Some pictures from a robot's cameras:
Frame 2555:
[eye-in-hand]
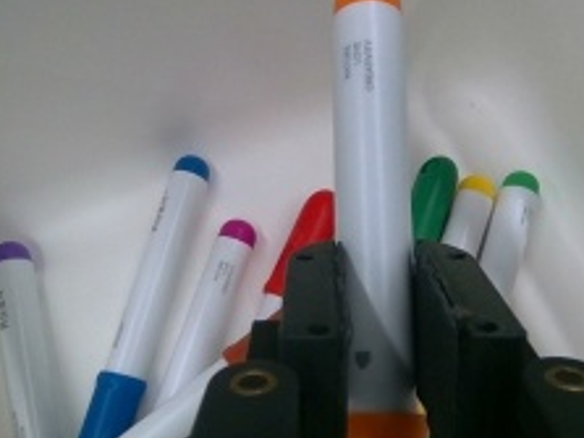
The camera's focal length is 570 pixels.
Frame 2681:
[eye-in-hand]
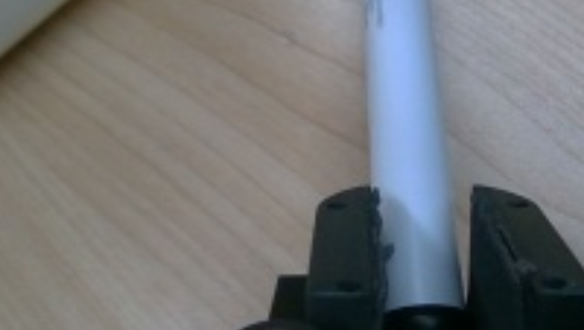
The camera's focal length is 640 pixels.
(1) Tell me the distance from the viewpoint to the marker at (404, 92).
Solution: 11.3 centimetres
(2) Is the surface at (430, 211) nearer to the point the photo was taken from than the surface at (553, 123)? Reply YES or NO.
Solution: YES
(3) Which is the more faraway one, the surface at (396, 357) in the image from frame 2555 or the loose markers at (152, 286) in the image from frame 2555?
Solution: the loose markers at (152, 286) in the image from frame 2555
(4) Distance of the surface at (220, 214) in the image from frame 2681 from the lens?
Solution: 14.5 centimetres
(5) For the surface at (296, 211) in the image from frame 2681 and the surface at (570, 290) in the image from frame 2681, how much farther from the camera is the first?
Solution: 7.5 centimetres
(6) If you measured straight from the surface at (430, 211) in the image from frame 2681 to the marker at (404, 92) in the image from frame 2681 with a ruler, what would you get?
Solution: 2.6 centimetres
